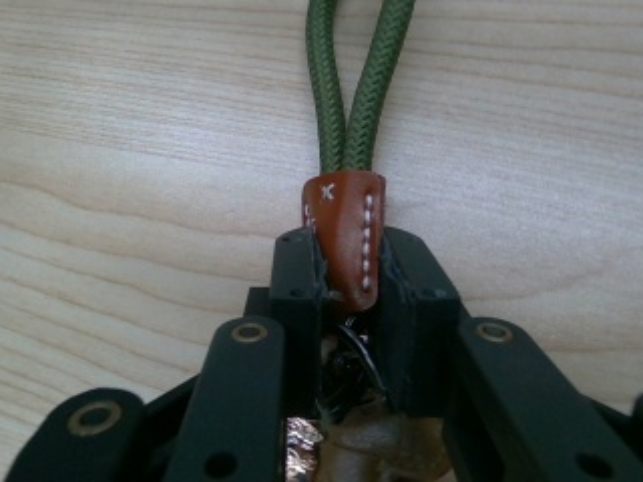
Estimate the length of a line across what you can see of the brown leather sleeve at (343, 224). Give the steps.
Actual span ≈ 2.8 cm
Endpoints: (343, 171), (343, 312)
Apparent span = 312 − 171 = 141 px
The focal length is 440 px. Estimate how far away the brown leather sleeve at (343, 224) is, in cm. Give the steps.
Depth = focal length × actual span ÷ apparent span = 440 × 2.8 ÷ 141 = 8.7 cm
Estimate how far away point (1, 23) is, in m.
0.144
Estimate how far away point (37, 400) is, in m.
0.127
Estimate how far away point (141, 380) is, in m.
0.121
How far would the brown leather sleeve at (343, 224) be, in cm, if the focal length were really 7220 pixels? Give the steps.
Depth = focal length × actual span ÷ apparent span = 7220 × 2.8 ÷ 141 = 143.4 cm
